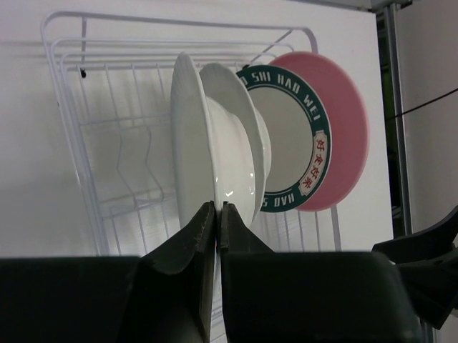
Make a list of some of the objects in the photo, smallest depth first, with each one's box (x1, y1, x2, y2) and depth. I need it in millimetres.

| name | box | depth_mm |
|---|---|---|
| pink plate | [270, 52, 369, 211] | 289 |
| white wire dish rack | [41, 11, 340, 255] | 337 |

